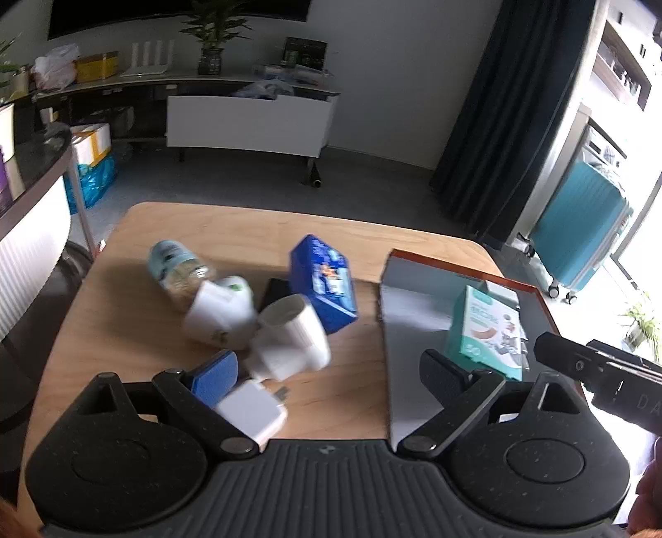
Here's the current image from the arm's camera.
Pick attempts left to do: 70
Give me the range from the camera to the wooden table at (124, 331).

around 23.2 centimeters

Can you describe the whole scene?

A black gripper reaches over a light wooden table, where small items including white cup-like objects and a blue package are piled beside a shallow open box with a teal-and-white carton in it. Behind the table are a long low cabinet with a plant on top and a dark curtain. A teal suitcase stands on the right near a bright opening.

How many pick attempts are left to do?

There are 70 pick attempts left to do.

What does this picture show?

It shows a black gripper over a light wooden table holding a pile of small items and a shallow open box, in an indoor room.

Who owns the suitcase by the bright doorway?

The photo can't tell us who owns it.

